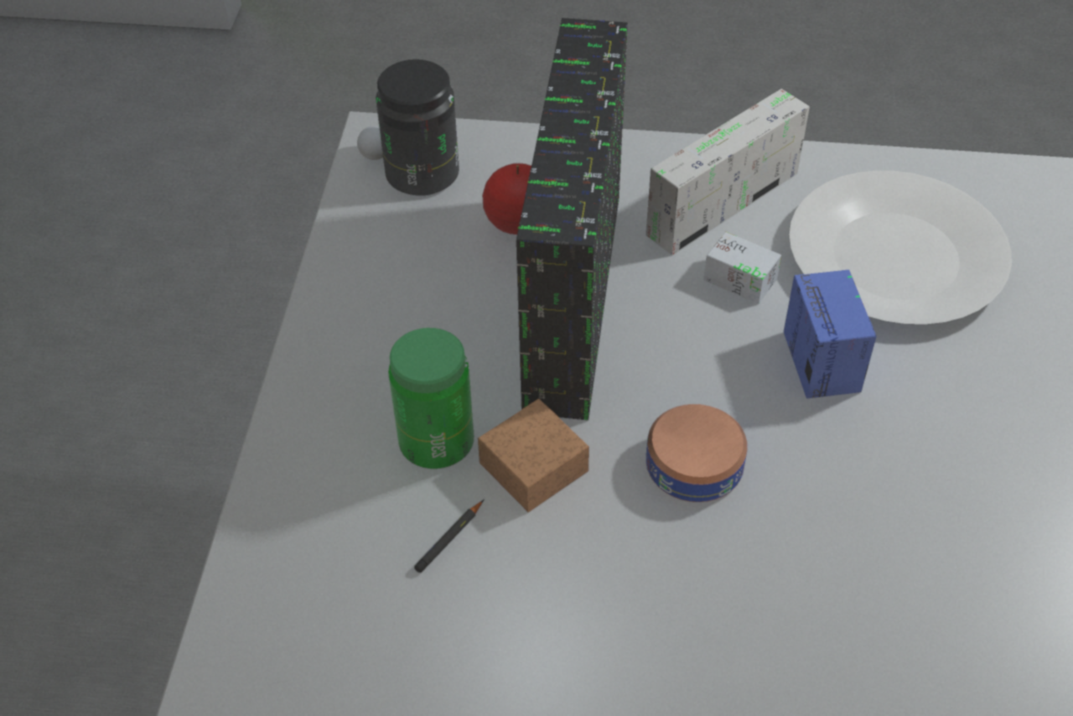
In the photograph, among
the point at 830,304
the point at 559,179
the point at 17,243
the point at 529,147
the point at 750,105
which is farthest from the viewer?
the point at 750,105

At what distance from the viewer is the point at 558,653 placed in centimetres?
104.9

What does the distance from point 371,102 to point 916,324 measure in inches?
58.34

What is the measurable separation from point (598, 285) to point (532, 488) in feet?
0.594

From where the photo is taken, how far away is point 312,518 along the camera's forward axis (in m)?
1.134

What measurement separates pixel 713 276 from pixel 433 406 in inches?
13.67

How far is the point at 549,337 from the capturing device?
3.676ft

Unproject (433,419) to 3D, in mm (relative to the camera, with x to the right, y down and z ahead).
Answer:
(-85, 51, 1107)

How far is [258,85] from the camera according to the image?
255.3 cm

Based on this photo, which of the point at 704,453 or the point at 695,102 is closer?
the point at 704,453

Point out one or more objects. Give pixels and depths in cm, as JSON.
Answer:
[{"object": "plate", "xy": [904, 245], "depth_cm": 133.4}, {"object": "jar", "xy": [417, 127], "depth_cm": 131.8}]

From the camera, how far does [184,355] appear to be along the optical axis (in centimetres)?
211.1

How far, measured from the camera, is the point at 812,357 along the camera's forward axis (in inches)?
46.35

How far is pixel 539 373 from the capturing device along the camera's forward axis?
3.798 ft

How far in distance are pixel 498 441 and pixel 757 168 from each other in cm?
41.8

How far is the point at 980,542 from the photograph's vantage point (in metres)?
1.111

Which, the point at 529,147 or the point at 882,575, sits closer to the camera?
the point at 882,575

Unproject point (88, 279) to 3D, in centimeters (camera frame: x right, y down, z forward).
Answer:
(-74.1, -13.0, 222.3)
